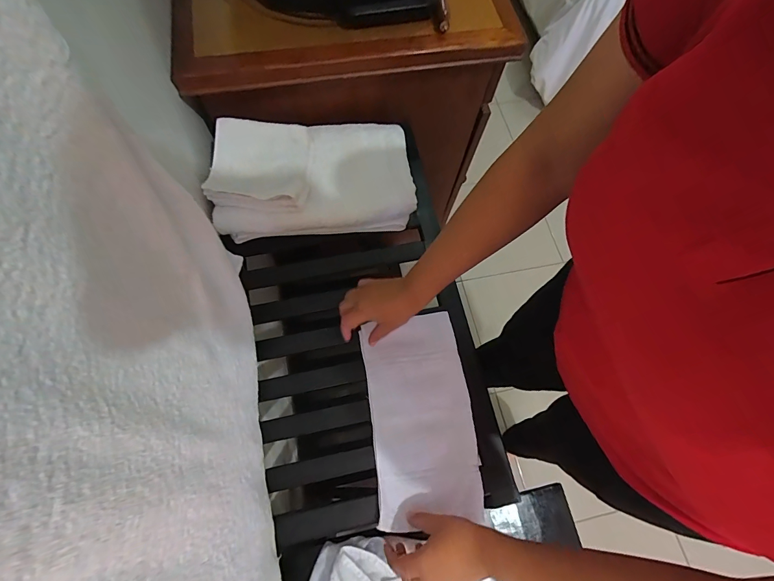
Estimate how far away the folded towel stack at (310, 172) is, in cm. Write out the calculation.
Edges: (201, 186), (416, 194)
Real size ≈ 38.8 cm
Apparent size = √((416 − 201)² + (194 − 186)²) = 215 px
Focal length ≈ 370 px
Distance from the camera = focal length × real size ÷ apparent size = 370 × 38.8 ÷ 215 = 66.8 cm
